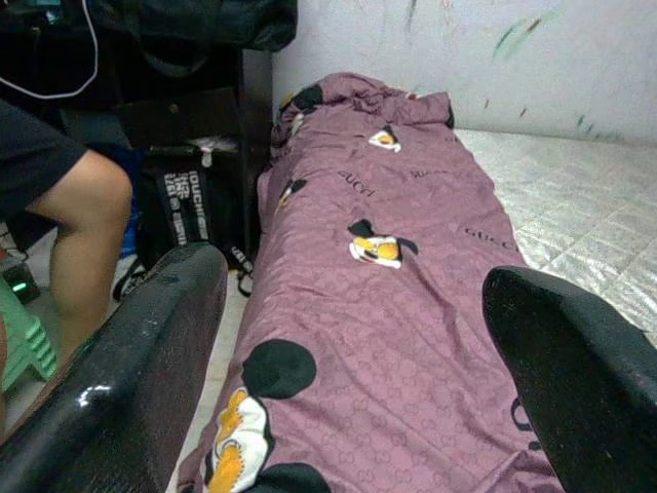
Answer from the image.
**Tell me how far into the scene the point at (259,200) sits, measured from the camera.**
116.9 centimetres

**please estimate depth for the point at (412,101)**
122.3 centimetres

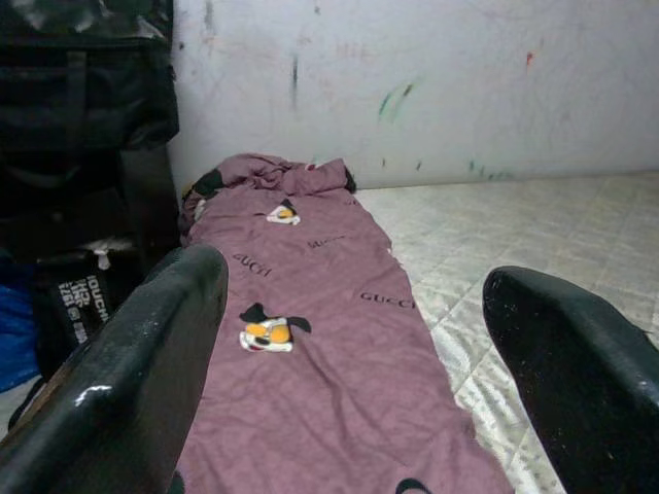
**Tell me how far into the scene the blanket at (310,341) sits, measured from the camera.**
64.3 centimetres

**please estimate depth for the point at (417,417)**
50.1 centimetres

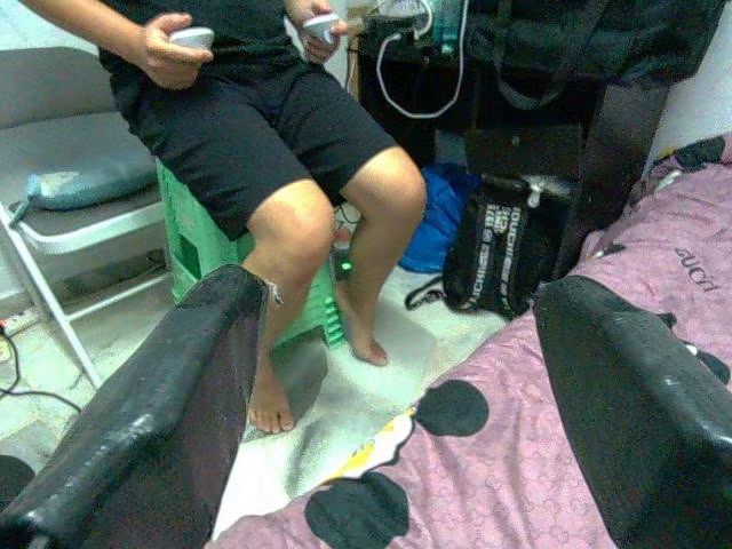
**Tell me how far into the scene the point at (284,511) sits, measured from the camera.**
42.7 centimetres

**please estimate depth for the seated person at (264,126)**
73.8 centimetres

